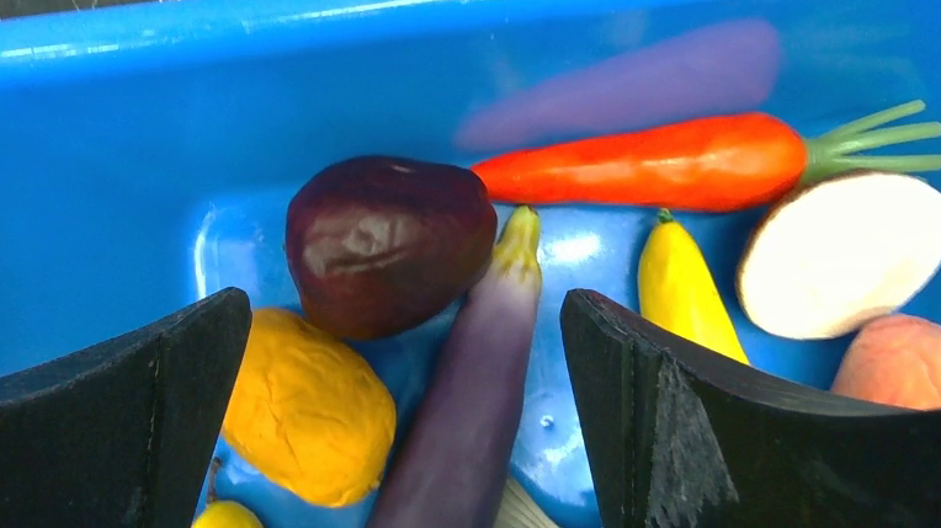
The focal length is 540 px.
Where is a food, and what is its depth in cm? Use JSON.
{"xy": [391, 217], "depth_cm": 18.5}
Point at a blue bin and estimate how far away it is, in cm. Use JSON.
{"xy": [126, 127], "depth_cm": 17.7}
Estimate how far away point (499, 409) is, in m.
0.210
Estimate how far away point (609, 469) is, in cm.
11.4
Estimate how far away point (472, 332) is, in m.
0.220
